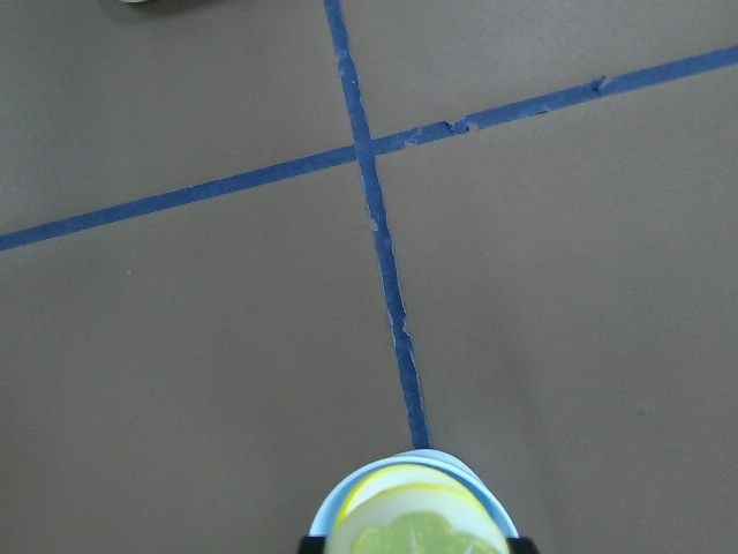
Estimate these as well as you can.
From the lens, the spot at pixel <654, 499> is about 249 millimeters away.
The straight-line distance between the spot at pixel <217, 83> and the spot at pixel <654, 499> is 325 millimeters.
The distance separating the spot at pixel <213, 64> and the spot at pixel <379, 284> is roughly 172 millimeters.
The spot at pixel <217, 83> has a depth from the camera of 324 millimeters.
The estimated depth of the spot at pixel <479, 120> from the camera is 292 millimeters.
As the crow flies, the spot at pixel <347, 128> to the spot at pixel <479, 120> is 74 millimeters.
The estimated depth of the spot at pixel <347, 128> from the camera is 304 millimeters.
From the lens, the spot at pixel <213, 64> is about 326 millimeters away.
